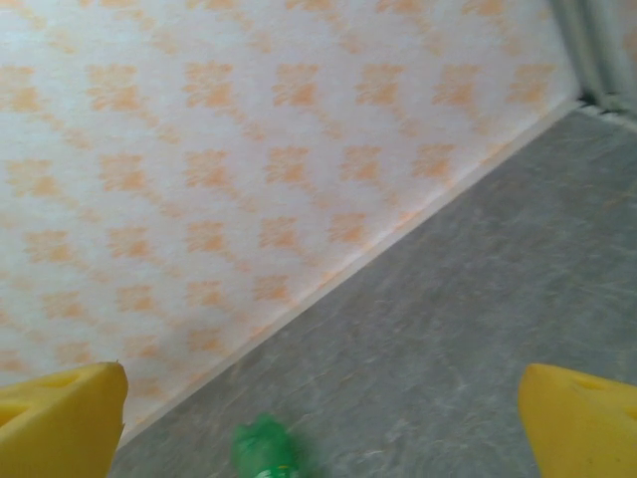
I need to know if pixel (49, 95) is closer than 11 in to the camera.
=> no
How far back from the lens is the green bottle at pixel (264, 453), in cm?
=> It's 36.9 cm away.
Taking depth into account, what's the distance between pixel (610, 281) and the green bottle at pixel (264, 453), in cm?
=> It's about 34.1 cm.
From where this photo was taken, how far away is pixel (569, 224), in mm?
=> Its depth is about 365 mm.
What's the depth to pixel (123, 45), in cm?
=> I'd say 37.6 cm.
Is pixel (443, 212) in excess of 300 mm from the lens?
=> yes
